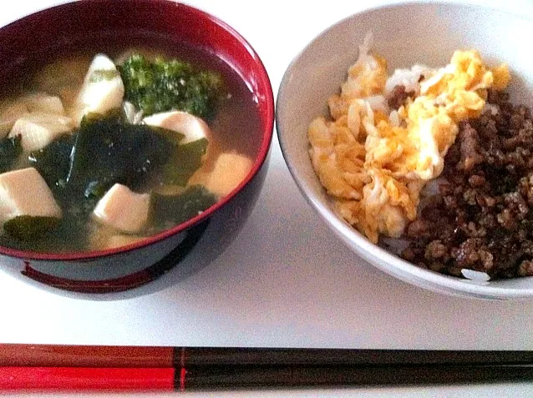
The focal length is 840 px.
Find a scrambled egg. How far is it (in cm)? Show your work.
Pixel: (394, 138)
Edges: (336, 204), (471, 51)
Apparent size = √((471 - 336)² + (204 - 51)²) = 204 px
Real size ≈ 7.9 cm
Distance from the camera = focal length × real size / apparent size = 840 × 7.9 / 204 = 32.5 cm
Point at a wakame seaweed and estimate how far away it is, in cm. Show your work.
Pixel: (114, 155)
Edges: (70, 166), (171, 142)
Apparent size = √((171 - 70)² + (166 - 142)²) = 104 px
Real size ≈ 3.7 cm
Distance from the camera = focal length × real size / apparent size = 840 × 3.7 / 104 = 29.9 cm
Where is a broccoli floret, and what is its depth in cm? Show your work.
Pixel: (170, 86)
Edges: (120, 75), (220, 96)
Apparent size = √((220 - 120)² + (96 - 75)²) = 102 px
Real size ≈ 3.9 cm
Distance from the camera = focal length × real size / apparent size = 840 × 3.9 / 102 = 32.1 cm
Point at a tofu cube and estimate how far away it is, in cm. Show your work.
Pixel: (99, 89)
Edges: (78, 124), (112, 61)
Apparent size = √((112 - 78)² + (124 - 61)²) = 72 px
Real size ≈ 2.7 cm
Distance from the camera = focal length × real size / apparent size = 840 × 2.7 / 72 = 31.5 cm
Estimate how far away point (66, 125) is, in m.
0.312
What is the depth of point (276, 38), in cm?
38.6
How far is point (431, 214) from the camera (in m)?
0.311
